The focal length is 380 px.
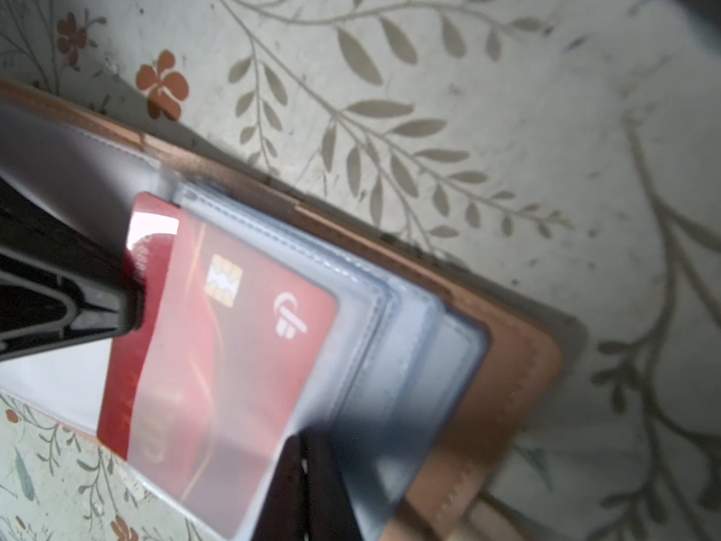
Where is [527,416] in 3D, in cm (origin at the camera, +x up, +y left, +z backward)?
(-2.7, -3.2, -8.3)

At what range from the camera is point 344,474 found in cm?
9.6

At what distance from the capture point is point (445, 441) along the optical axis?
3.47 inches

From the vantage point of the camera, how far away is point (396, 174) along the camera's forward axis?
3.03 inches

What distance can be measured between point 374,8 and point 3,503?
0.286 meters

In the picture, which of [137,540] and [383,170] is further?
[137,540]

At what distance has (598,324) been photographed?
74 mm

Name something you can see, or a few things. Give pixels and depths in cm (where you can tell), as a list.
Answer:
- red plastic card (221, 356): 9.5 cm
- clear sleeve (373, 322)

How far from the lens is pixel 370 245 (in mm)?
82

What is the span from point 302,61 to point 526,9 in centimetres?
4.1

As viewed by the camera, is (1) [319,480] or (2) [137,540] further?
(2) [137,540]

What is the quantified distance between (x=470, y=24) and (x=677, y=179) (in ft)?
0.129

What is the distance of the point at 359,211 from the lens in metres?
0.082

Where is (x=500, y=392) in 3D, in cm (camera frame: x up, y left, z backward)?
(-2.2, -2.7, -8.2)

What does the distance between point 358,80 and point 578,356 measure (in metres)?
0.064

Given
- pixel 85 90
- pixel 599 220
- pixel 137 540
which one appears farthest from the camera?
pixel 137 540

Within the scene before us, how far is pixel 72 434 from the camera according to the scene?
0.486 feet

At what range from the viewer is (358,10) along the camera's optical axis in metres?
0.070
